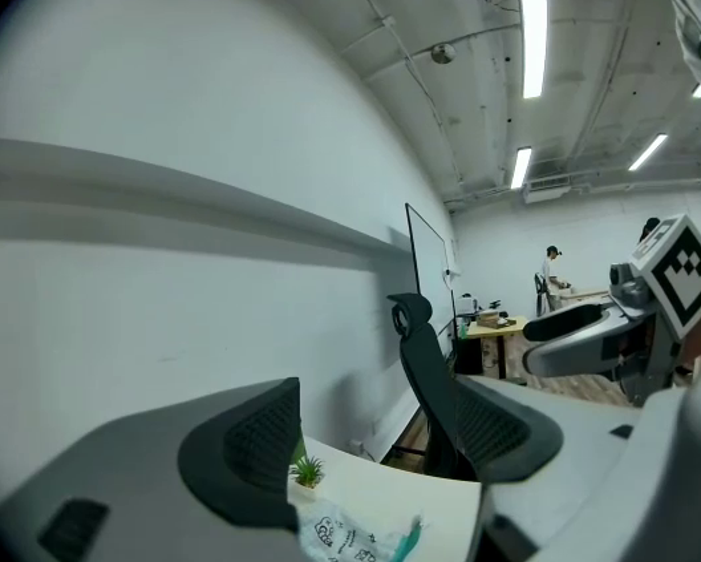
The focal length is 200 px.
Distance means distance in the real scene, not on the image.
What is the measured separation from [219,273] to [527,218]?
507.7 cm

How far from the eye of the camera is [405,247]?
1.409 meters

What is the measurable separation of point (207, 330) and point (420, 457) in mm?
1444

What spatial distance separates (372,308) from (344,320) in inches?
11.11

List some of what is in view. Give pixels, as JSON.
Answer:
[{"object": "pouch", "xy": [352, 550]}]

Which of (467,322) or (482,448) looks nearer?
(482,448)

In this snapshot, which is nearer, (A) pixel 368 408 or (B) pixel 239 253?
(B) pixel 239 253

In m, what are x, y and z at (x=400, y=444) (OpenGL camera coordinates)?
(0.337, -1.234, -1.225)

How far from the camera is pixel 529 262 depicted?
3177 millimetres

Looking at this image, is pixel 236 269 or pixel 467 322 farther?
pixel 467 322

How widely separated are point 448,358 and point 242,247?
2.879 meters

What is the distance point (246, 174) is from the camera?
50.3 centimetres

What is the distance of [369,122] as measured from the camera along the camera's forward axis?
4.156ft

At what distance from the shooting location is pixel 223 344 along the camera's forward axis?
1.804 ft

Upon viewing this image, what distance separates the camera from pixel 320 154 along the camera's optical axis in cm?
77.6

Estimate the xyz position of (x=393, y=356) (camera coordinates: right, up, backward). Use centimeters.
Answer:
(30.4, -55.3, -137.4)

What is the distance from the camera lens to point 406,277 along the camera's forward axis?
1766 mm

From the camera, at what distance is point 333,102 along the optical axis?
91.2 cm
